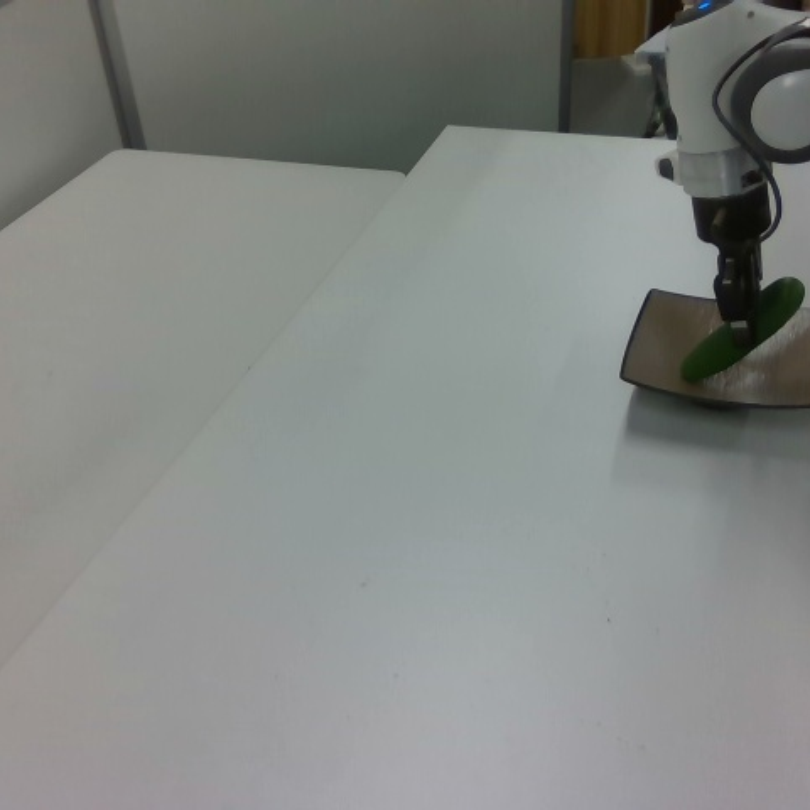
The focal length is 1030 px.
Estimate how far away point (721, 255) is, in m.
1.068
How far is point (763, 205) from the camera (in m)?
1.044
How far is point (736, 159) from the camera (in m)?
1.004
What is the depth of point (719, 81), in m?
0.969
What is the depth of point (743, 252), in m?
1.071
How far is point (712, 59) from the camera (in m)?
0.961
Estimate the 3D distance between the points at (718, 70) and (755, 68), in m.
0.081
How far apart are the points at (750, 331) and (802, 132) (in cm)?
28.5
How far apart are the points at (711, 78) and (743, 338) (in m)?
0.289
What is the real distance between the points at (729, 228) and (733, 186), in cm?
4.8
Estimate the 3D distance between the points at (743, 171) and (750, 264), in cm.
11.0
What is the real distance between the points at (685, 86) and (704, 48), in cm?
4.0
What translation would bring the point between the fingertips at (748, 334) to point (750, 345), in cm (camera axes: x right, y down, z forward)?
-0.8, 1.3, -2.8
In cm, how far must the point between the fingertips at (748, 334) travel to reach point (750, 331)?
3.3
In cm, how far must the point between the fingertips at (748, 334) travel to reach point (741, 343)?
3.3
